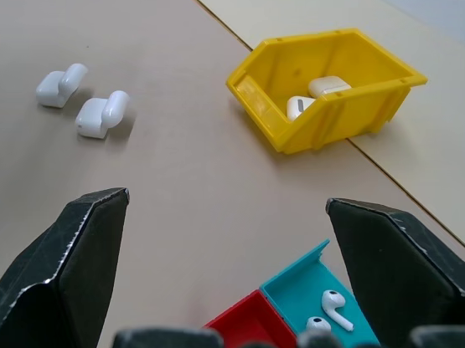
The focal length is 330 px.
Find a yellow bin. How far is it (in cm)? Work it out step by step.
Pixel: (278, 70)
Edges: (275, 38), (368, 131)
Span in pixels = sqrt((368 - 275)^2 + (131 - 38)^2) = 132 px
Actual span: about 14.4 cm
Depth = focal length * actual span / span in pixels = 330 * 14.4 / 132 = 36.0 cm
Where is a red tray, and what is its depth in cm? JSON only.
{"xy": [252, 319], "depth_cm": 20.9}
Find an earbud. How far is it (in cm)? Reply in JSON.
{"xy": [333, 300], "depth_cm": 21.6}
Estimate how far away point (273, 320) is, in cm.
19.7
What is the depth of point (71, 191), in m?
0.280
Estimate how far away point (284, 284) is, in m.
0.228
